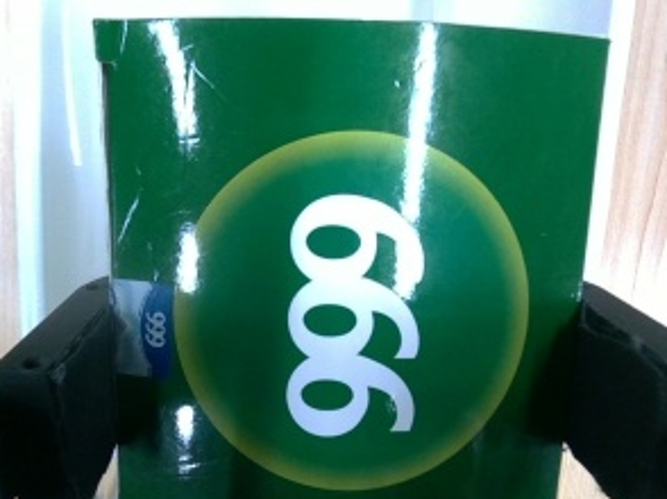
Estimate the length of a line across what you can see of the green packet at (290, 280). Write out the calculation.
Actual size ≈ 7.2 cm
Endpoints: (115, 279), (580, 282)
Apparent size = √((580 - 115)² + (282 - 279)²) = 465 px
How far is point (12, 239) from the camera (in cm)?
26.1
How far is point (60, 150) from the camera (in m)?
0.26
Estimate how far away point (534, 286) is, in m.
0.08
